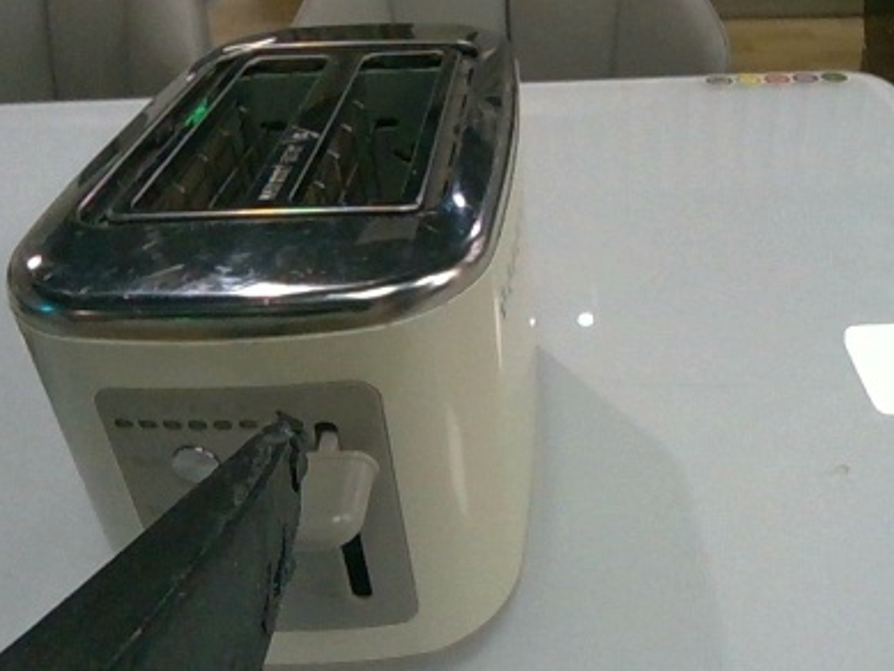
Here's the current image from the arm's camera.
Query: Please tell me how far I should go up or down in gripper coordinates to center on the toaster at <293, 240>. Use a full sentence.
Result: In the gripper's own frame, the vertical correction needed to align with the toaster at <293, 240> is 0.073 m down.
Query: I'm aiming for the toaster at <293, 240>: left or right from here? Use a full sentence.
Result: In the photo, the toaster at <293, 240> is found to the left of the gripper.
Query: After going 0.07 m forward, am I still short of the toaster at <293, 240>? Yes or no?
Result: yes
